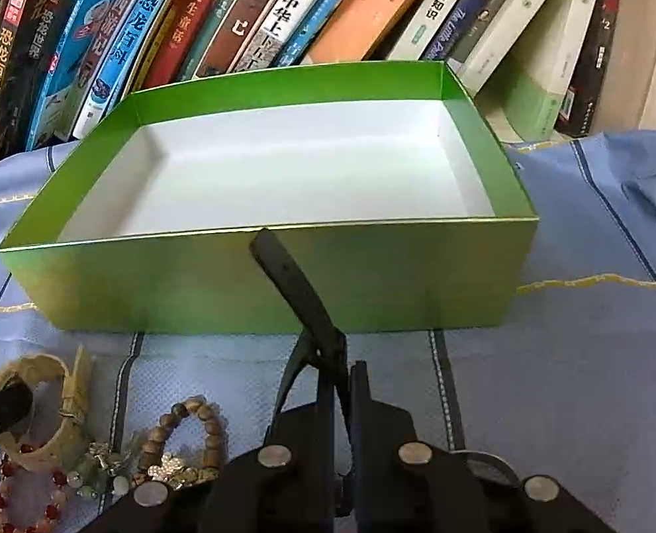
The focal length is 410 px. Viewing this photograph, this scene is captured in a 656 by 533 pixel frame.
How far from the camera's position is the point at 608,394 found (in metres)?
0.16

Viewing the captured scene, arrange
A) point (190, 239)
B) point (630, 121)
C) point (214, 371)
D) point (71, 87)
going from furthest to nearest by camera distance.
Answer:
1. point (71, 87)
2. point (630, 121)
3. point (214, 371)
4. point (190, 239)

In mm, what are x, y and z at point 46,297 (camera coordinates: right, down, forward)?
(-168, 18, 200)

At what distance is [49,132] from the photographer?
362mm

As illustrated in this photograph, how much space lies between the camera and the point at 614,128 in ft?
0.92

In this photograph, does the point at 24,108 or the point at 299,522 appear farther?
the point at 24,108

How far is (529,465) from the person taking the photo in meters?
0.15

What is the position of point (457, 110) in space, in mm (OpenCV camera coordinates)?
(92, -113, 269)

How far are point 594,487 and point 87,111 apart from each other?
50.1 centimetres

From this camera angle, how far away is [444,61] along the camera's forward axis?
0.29m

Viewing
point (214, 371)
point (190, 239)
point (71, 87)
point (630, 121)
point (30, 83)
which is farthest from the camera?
point (71, 87)

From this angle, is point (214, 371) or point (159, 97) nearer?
point (214, 371)

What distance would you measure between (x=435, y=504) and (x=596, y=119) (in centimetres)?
38.9

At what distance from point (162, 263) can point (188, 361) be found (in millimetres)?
61

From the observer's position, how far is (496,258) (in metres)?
0.17

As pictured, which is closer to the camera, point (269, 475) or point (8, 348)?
point (269, 475)

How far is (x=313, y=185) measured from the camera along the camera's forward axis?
0.30 m

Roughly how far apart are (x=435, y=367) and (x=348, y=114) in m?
0.23

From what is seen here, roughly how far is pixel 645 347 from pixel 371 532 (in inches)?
8.07

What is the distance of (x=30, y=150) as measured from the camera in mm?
335

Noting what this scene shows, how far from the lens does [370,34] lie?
0.933ft

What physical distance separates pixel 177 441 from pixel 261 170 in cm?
22.4

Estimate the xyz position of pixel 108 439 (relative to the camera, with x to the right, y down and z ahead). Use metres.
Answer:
(-0.114, 0.089, 0.175)
